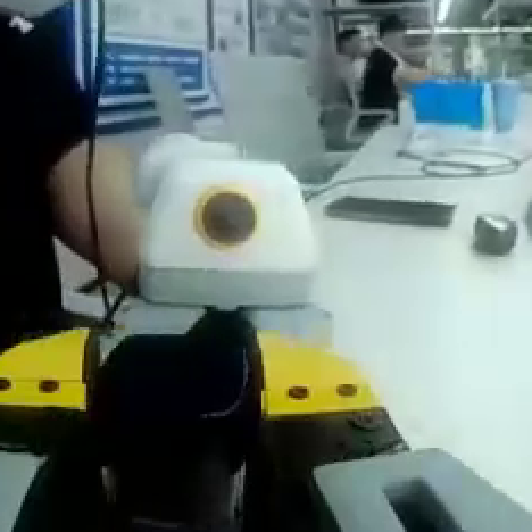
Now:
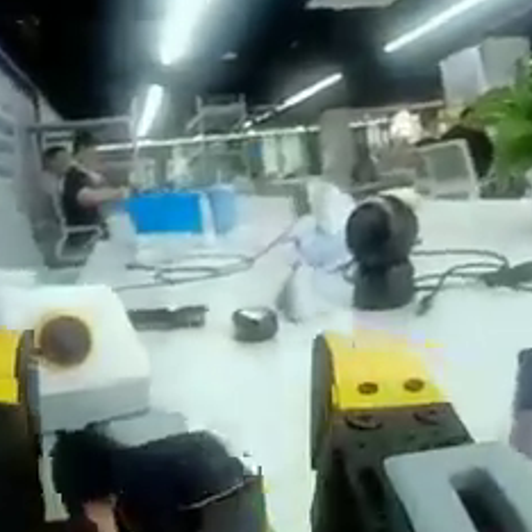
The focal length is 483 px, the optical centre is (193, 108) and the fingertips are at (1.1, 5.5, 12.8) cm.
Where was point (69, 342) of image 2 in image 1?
[233, 219]
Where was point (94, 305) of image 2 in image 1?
[265, 185]
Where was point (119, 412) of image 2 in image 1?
[273, 301]
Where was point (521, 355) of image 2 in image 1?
out of view
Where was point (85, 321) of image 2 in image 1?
[252, 201]
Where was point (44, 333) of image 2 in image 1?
[206, 209]
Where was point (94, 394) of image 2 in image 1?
[250, 277]
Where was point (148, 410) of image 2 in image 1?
[305, 306]
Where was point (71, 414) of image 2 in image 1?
[223, 293]
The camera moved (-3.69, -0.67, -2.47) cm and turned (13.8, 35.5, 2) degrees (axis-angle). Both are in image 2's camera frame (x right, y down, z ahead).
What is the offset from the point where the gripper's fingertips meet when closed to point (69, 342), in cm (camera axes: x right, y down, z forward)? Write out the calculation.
In image 1: (233, 219)
Lens distortion: too large to triangulate
Depth: about 17.9 cm
Right of the camera: about -5.2 cm
Down from the camera: about 9.7 cm
Offset = (right, down, depth) - fingertips = (-5.2, 9.7, 17.9) - (1.1, 5.5, 12.8) = (-6.3, 4.2, 5.1) cm
If I closed now, would that point be between the fingertips? no
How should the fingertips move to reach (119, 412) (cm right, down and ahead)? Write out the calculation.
In image 1: (273, 301)
Lens distortion: too large to triangulate
Depth: about 18.5 cm
Right of the camera: about -3.4 cm
Down from the camera: about 13.8 cm
Offset = (right, down, depth) - fingertips = (-3.4, 13.8, 18.5) - (1.1, 5.5, 12.8) = (-4.5, 8.3, 5.7) cm
If I closed now, would that point be between the fingertips? no
